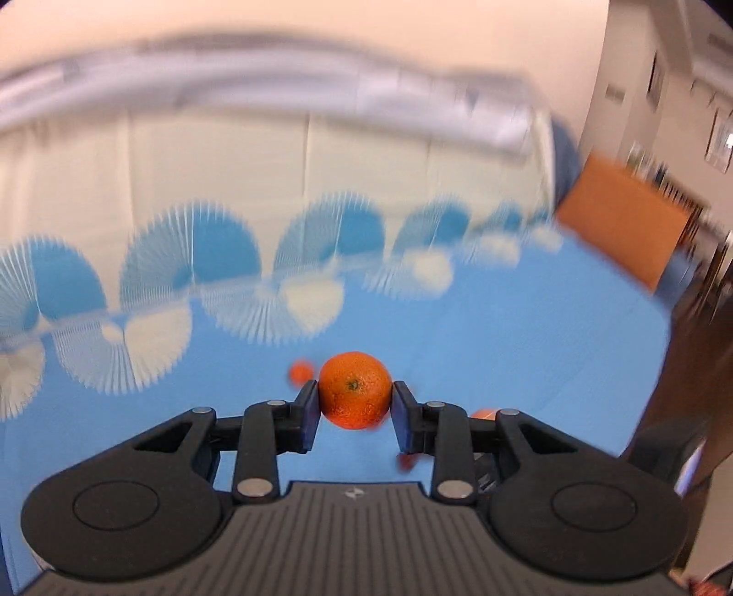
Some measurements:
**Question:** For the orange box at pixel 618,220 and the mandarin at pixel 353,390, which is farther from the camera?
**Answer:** orange box

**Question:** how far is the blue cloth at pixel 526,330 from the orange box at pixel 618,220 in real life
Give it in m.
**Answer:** 0.848

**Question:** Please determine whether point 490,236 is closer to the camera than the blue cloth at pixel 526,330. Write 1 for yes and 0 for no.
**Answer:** 0

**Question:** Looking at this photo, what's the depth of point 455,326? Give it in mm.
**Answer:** 623

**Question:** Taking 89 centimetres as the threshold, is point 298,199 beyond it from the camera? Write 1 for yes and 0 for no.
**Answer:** 0

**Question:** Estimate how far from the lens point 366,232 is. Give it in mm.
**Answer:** 717

